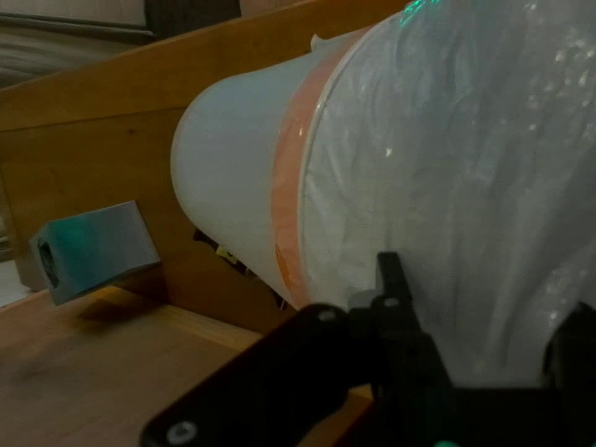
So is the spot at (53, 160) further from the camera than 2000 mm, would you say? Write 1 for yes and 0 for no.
0

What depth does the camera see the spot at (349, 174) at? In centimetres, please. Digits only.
18.0

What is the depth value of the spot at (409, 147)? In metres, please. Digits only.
0.166

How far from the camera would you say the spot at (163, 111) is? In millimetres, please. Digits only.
647

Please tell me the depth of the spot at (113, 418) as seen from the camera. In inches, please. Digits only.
20.5

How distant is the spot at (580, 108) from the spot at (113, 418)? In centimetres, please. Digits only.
54.2

